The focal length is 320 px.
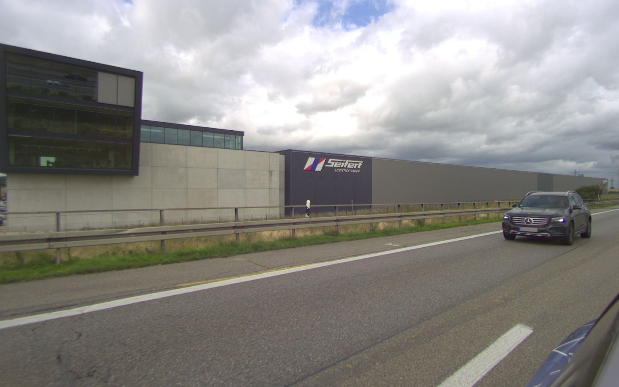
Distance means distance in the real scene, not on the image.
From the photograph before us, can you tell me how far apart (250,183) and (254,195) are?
279 centimetres

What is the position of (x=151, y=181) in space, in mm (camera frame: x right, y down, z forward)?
(-27832, -1438, 57971)

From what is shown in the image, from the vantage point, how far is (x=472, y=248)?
8605 mm

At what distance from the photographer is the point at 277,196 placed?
74600 millimetres

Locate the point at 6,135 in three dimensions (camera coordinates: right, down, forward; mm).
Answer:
(-40409, -6999, 43336)

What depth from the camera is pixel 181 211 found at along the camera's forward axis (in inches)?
2410

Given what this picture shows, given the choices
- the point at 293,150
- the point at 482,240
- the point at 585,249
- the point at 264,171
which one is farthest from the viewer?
the point at 293,150

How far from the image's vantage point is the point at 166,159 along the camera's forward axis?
59.4 m

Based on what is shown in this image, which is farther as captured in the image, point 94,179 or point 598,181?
point 598,181

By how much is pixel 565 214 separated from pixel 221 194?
61823 mm

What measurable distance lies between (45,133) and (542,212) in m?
58.0

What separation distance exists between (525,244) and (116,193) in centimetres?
5954

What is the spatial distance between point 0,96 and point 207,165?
31038 millimetres

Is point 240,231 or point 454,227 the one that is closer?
point 240,231

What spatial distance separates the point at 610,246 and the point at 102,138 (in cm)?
5830

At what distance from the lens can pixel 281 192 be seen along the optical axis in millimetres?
78031

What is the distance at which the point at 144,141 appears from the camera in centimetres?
5717

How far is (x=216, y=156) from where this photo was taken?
65.3 metres

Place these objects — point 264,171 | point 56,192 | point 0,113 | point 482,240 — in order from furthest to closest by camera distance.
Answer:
point 264,171 → point 56,192 → point 0,113 → point 482,240

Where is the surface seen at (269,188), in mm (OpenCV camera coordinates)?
(-8133, -188, 73247)

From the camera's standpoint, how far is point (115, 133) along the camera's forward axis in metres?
50.9

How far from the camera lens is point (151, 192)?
57990 millimetres

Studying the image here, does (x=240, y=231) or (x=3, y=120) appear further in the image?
(x=3, y=120)
